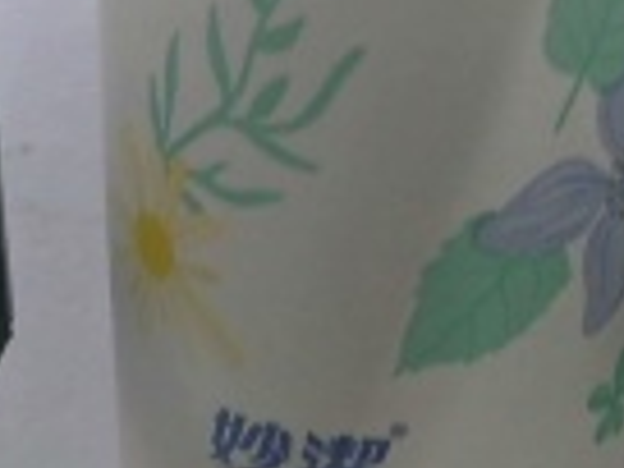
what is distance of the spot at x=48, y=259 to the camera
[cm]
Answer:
Roughly 21.4 cm from the viewpoint.
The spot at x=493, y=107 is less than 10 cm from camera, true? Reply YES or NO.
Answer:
YES
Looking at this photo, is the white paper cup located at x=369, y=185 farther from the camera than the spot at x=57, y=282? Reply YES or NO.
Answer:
NO
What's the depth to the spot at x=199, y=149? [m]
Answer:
0.060 m or so.
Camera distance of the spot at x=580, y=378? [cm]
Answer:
6.8 cm, roughly.
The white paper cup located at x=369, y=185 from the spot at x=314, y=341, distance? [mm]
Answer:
Just about 11 mm.
